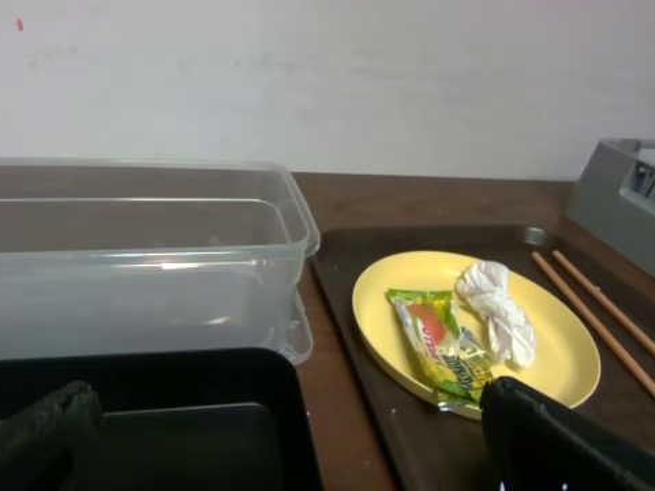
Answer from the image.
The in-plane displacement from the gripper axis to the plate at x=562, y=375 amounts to 7.9in right and 6.0in down.
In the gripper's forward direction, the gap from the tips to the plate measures 6.9in.
